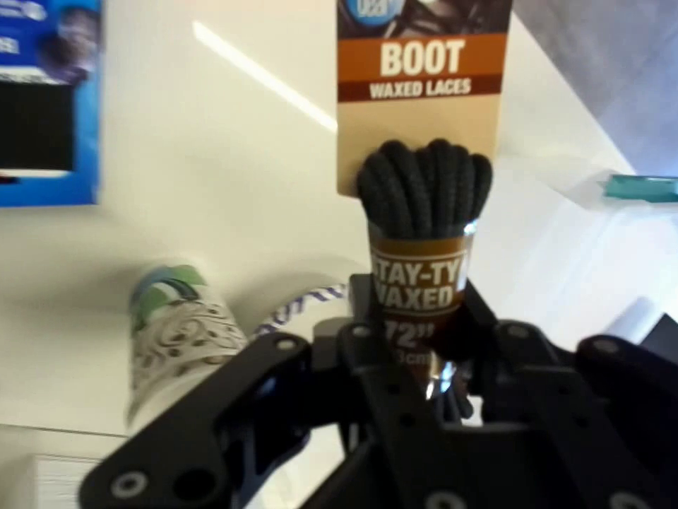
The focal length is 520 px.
In this photo, of pixel <181, 65> and pixel <619, 122>, the one closer to the camera is pixel <181, 65>.
In this photo, of pixel <636, 52> and pixel <438, 119>, the one closer to the camera is pixel <438, 119>.
In this photo, of pixel <617, 284> and pixel <514, 458>, the one closer to the camera is pixel <514, 458>.
The vector from pixel <636, 52> to pixel <637, 275> has a length of 1.498 metres.
The distance separating pixel <514, 458> and pixel <617, 284> is roughly 0.495 metres.
Looking through the camera, pixel <637, 275> is about 0.504 metres away.
The straight-line distance between pixel <619, 122> and pixel <438, 119> is 1.998 metres.
